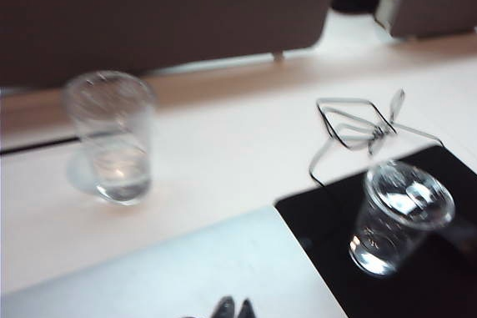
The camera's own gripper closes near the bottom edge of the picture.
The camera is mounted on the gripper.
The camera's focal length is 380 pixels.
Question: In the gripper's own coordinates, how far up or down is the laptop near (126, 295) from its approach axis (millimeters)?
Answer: Move 233 mm down.

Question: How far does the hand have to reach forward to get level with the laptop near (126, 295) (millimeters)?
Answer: 212 mm ahead.

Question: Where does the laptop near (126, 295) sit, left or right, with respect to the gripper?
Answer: Left!

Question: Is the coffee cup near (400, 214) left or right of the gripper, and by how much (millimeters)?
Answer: 137 mm to the right, approximately.

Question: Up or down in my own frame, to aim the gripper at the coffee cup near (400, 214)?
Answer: Move the gripper down.

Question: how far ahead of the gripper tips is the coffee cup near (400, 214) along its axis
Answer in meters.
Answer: Close to 0.250 m.

